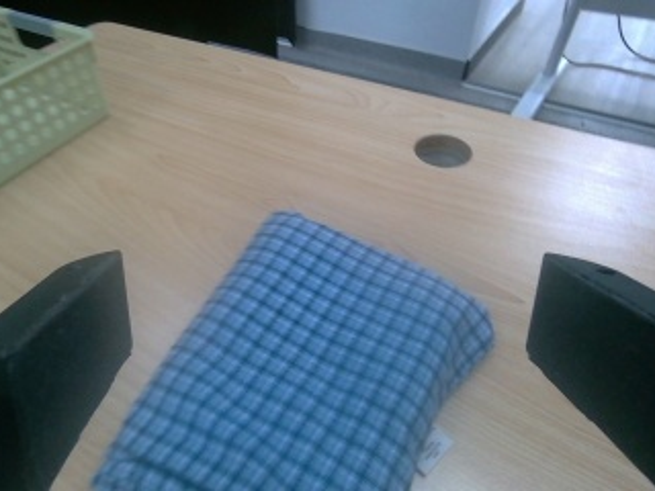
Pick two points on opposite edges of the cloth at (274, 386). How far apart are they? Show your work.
Physical size ≈ 13.1 cm
Opposite edges: (184, 332), (413, 468)
Apparent size = sqrt((413 - 184)^2 + (468 - 332)^2) = 266 px
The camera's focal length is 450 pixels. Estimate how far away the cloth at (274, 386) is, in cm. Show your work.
Distance = focal length * physical size / apparent size = 450 * 13.1 / 266 = 22.2 cm
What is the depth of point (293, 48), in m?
1.971
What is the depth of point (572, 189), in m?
0.354
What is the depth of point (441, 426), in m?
0.236
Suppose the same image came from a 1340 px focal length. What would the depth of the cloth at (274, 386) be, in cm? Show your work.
Distance = focal length * physical size / apparent size = 1340 * 13.1 / 266 = 66.0 cm
